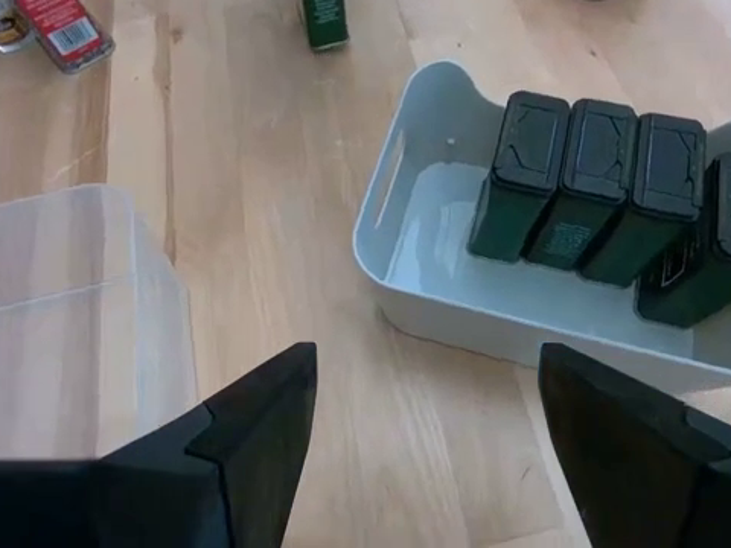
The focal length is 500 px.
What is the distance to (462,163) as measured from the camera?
32.9 cm

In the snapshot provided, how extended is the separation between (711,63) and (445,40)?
0.649ft

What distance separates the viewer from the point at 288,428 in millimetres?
84

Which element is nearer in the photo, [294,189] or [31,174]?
[294,189]

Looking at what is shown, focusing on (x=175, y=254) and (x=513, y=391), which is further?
(x=175, y=254)

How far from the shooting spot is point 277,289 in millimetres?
305

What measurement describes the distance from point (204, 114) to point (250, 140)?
0.150 feet

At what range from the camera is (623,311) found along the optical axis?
0.280 m

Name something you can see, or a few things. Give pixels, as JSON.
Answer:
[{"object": "white tray", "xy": [501, 312]}]

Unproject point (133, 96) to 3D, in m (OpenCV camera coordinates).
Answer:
(-0.178, -0.136, 0.383)

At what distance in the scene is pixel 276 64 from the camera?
38.6 centimetres

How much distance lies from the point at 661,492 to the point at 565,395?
0.027 m

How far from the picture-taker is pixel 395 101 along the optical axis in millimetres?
361

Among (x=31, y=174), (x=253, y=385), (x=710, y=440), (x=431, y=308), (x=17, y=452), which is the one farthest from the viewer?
(x=31, y=174)

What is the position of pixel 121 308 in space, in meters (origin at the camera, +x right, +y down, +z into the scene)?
(-0.151, 0.021, 0.310)

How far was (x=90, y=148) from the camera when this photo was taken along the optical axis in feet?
1.198

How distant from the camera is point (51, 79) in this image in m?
0.397
